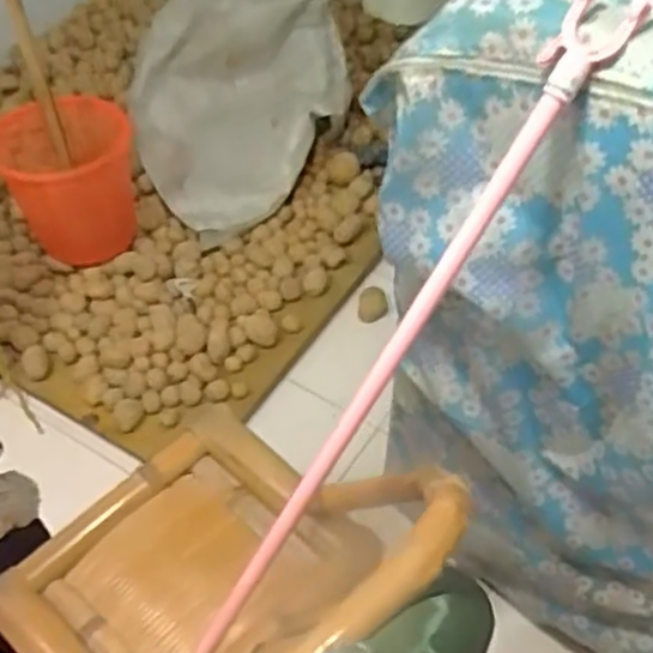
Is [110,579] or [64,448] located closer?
[110,579]

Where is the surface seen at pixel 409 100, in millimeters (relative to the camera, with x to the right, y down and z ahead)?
(65, -174, 669)

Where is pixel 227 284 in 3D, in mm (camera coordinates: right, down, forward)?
(-178, -69, 1476)

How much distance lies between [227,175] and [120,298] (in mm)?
304

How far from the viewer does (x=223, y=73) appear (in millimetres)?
1626

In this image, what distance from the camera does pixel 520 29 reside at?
1.951 feet

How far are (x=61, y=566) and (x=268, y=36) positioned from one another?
3.460 feet

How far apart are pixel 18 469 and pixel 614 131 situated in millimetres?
1146

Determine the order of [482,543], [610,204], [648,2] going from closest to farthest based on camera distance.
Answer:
[648,2] < [610,204] < [482,543]

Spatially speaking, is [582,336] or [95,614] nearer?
[582,336]

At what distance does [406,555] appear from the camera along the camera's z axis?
55.4 centimetres

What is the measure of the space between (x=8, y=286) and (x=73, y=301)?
13.3cm

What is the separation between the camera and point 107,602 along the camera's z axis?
0.912 meters

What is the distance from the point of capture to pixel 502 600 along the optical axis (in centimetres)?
116.6

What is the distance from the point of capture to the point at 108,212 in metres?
1.393

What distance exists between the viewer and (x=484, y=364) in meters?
0.830

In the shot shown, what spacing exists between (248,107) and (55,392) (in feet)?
2.097

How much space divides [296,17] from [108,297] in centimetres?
60.8

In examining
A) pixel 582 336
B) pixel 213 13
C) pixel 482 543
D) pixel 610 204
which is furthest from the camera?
pixel 213 13

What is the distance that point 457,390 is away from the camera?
896mm

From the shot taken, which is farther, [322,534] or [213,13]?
[213,13]

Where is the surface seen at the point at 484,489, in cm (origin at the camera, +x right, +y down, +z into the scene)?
(20.7, 21.4, 103.1)

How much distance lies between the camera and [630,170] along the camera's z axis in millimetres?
588
